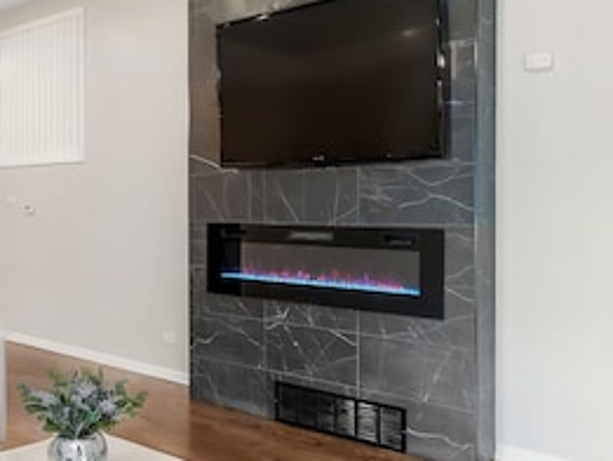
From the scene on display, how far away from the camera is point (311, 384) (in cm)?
469

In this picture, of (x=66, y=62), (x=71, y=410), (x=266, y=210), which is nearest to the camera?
(x=71, y=410)

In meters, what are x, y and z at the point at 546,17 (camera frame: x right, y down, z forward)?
(1.07, -0.99, 4.07)

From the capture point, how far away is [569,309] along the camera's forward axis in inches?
160

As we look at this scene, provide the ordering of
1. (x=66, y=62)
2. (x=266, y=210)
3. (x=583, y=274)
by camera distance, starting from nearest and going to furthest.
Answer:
(x=583, y=274) → (x=266, y=210) → (x=66, y=62)

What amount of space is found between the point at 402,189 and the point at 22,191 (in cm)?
380

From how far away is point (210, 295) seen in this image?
512 cm

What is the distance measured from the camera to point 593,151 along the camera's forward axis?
397cm

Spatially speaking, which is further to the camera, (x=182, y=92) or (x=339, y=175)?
(x=182, y=92)

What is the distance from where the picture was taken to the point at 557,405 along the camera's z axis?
13.5 ft

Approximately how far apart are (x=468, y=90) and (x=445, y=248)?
757mm

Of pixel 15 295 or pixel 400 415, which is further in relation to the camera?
pixel 15 295

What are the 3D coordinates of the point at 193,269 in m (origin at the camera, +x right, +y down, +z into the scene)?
(-0.73, 0.25, 5.19)

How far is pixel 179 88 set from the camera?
5519 millimetres

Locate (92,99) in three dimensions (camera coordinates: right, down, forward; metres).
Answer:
(-1.65, -1.01, 6.10)

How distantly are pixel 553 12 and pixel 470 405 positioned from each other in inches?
73.3

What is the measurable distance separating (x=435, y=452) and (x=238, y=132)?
207cm

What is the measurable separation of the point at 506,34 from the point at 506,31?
0.01m

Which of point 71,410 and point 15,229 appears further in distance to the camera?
point 15,229

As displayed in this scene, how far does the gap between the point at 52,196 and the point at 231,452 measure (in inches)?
124

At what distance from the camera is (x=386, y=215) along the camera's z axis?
172 inches

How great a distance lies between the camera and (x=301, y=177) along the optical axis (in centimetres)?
470

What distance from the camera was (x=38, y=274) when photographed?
6622 mm
